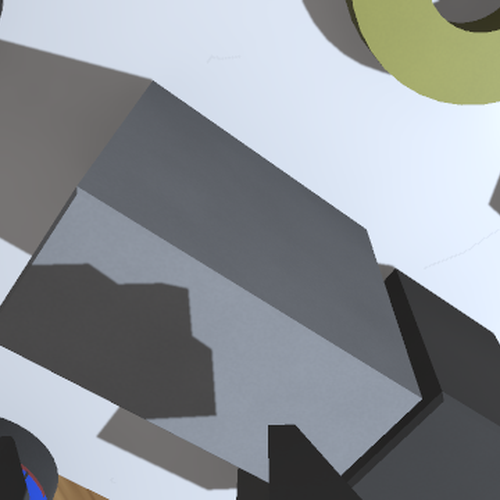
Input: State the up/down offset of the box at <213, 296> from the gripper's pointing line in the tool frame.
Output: Up by 25mm
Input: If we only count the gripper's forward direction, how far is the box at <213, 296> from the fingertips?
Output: About 17mm
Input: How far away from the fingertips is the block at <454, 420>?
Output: About 84mm
